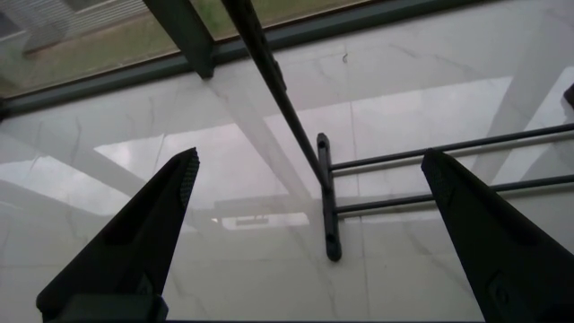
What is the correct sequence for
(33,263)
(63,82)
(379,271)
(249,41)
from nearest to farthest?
(249,41)
(379,271)
(33,263)
(63,82)

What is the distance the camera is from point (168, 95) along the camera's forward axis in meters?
1.196

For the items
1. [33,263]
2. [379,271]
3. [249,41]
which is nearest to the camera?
[249,41]

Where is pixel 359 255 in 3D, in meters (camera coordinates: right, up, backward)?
(0.189, -0.234, -0.723)

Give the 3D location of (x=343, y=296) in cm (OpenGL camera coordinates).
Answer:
(14.3, -32.3, -69.2)

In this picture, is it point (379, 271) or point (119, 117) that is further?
point (119, 117)

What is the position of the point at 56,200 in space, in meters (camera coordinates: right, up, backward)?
(-0.881, -0.152, -1.121)

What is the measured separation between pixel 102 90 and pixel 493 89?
1.528 meters

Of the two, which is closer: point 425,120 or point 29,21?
point 425,120

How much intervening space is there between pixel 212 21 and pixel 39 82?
98.7 cm

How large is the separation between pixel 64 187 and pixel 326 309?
1099 mm

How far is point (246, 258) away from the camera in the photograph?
0.805m

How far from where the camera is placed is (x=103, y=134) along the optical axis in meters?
1.209

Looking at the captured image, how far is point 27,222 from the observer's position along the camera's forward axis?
43.93 inches

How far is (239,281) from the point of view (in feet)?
2.569

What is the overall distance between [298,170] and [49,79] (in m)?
1.354

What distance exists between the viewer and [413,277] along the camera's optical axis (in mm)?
664

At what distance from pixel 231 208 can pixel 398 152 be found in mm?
512

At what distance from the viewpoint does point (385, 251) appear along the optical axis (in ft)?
2.324

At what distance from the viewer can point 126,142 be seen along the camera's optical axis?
3.757 feet

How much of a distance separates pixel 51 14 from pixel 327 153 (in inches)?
46.91

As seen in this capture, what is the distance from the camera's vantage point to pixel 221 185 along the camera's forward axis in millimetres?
934

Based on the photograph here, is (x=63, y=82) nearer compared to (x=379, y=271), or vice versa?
(x=379, y=271)
